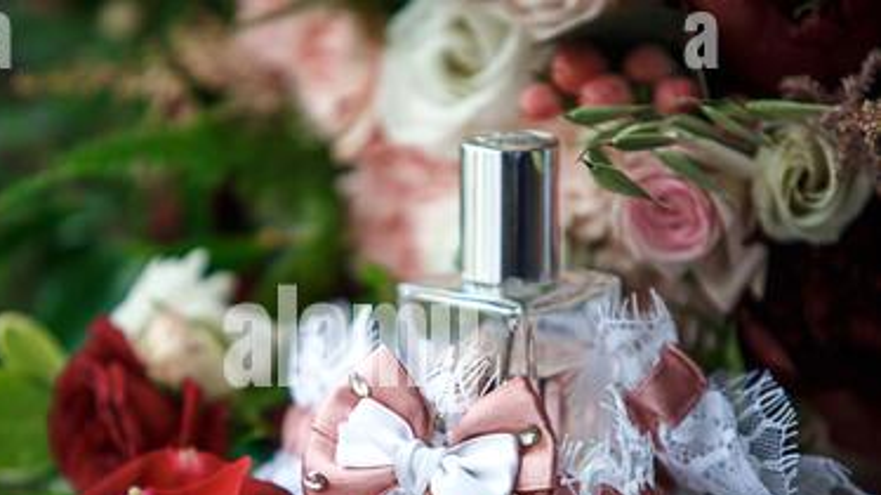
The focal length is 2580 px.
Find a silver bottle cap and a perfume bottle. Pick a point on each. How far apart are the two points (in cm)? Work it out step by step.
Silver bottle cap: at (509, 208), depth: about 61.4 cm
Perfume bottle: at (505, 288), depth: about 62.2 cm
Gap across the image: about 1.9 cm
Depth gap = 62.2 - 61.4 = 0.8 cm
Straight-line distance = sqrt(gap across the image^2 + depth gap^2) = sqrt(1.9^2 + 0.8^2) = 2.1 cm
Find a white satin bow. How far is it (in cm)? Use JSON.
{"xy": [434, 467], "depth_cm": 59.3}
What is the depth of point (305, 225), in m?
0.800
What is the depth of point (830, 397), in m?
0.685
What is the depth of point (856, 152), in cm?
63.9
